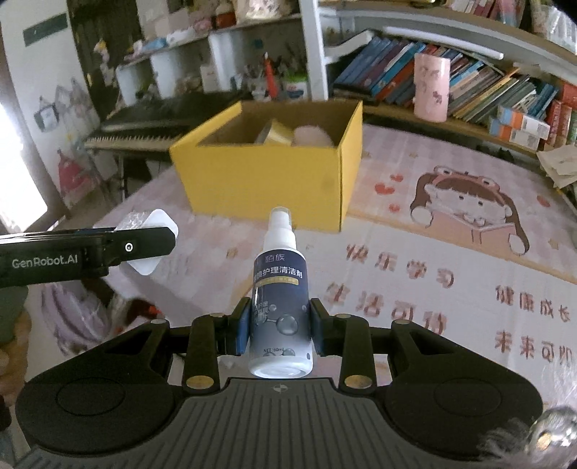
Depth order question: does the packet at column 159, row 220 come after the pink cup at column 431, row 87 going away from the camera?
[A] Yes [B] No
B
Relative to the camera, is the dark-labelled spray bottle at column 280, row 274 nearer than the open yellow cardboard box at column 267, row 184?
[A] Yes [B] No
A
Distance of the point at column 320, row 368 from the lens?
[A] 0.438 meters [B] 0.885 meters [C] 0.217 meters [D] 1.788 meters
C
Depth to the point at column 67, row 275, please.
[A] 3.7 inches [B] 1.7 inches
A
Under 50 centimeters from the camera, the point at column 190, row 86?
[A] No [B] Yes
A
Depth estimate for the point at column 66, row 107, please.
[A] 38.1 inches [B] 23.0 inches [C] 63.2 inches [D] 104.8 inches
C
